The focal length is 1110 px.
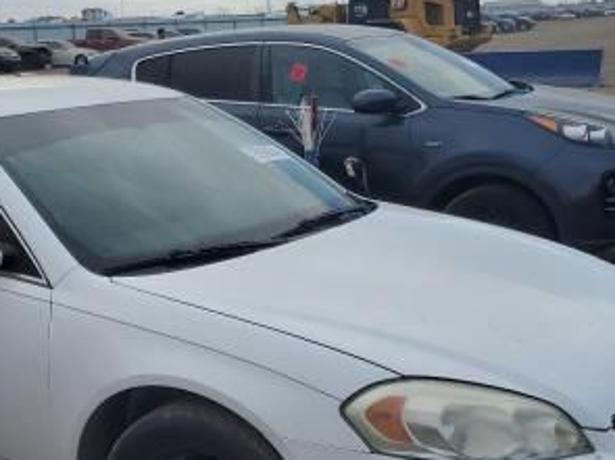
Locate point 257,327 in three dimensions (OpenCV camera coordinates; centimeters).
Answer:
(-13, 26, 299)

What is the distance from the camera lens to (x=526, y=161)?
22.5 ft

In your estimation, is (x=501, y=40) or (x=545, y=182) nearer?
(x=545, y=182)

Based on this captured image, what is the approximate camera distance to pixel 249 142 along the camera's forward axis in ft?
14.5

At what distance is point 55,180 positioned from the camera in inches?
142

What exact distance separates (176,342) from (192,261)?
43 cm

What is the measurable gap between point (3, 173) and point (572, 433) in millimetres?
1909

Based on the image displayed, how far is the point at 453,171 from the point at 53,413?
164 inches

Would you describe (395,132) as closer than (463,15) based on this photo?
Yes

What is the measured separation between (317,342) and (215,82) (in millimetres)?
5144

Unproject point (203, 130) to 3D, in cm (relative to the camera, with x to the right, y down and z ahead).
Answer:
(-41, -39, 435)

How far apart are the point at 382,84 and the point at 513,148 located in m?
0.96

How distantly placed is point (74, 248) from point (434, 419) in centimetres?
125

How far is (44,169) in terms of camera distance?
3631 mm

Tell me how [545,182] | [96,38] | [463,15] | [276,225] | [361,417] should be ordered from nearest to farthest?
1. [361,417]
2. [276,225]
3. [545,182]
4. [463,15]
5. [96,38]

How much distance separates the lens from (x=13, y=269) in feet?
11.1

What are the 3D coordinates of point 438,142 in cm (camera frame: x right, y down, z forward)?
(79, -53, 701)

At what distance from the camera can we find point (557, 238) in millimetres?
6894

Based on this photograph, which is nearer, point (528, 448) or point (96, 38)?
point (528, 448)

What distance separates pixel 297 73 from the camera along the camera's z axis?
24.9 ft

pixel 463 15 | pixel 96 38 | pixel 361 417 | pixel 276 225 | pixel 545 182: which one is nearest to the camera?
pixel 361 417

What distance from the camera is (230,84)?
25.6 ft

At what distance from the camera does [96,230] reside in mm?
3481
